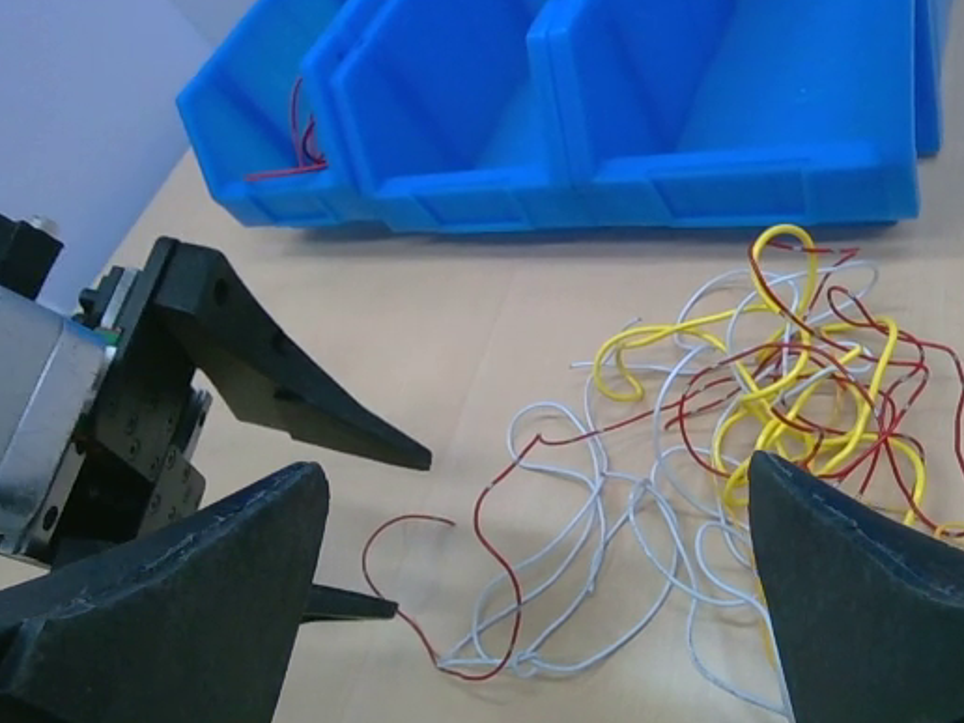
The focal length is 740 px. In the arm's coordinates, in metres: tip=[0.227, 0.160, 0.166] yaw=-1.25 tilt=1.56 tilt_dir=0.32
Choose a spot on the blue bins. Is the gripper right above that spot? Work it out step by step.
Blue bins: pixel (707, 77)
Going straight down, the gripper lands at: (742, 683)
Offset right in the image: about 0.041 m, after correcting for the viewing angle (in raw pixels, the point is left of the landing spot)
Offset up in the image: about 0.336 m
Image right, in the arm's axes = (cos(yaw), sin(yaw)) = (cos(-1.25), sin(-1.25)) = (0.315, -0.949)
Image up, in the arm's axes = (-sin(yaw), cos(yaw)) = (0.949, 0.315)
Move = offset right * image right + offset up * image up = 0.041 * (0.315, -0.949) + 0.336 * (0.949, 0.315) = (0.332, 0.067) m
New position = tip + move = (0.227, 0.160) + (0.332, 0.067) = (0.559, 0.227) m
Distance to move = sqrt(0.332^2 + 0.067^2) = 0.339 m
Lined up (within 0.02 m)? 0.339 >= 0.02, so no
